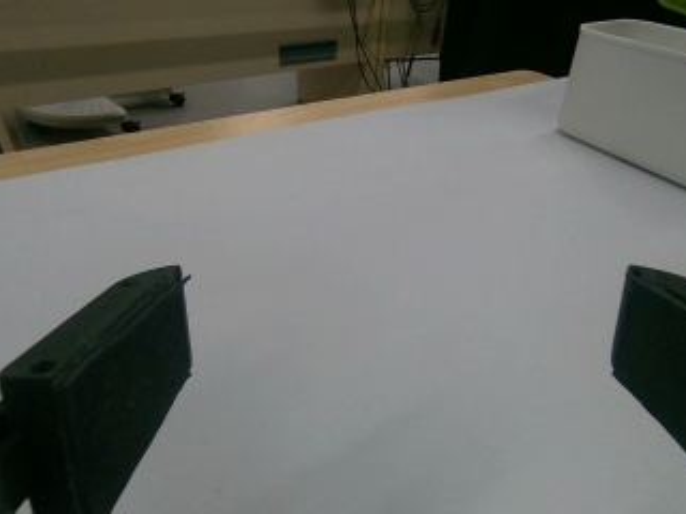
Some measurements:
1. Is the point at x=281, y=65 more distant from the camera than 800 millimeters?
yes
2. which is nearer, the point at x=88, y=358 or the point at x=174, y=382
the point at x=88, y=358
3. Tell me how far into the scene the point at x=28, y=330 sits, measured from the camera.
224 millimeters
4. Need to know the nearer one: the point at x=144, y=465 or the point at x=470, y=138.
the point at x=144, y=465
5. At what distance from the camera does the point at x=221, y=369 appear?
211 millimeters
